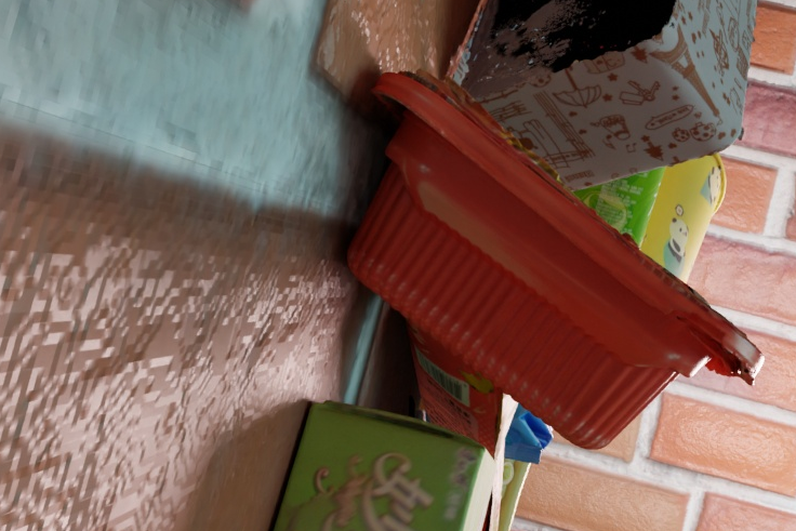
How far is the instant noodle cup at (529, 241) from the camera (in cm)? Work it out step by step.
Opposite edges: (385, 73), (749, 382)
Physical span ~ 19.2 cm
Span in pixels = sqrt((749 - 385)**2 + (382 - 73)**2) = 477 px
Focal length ~ 990 px
Distance = focal length * physical span / span in pixels = 990 * 19.2 / 477 = 39.8 cm
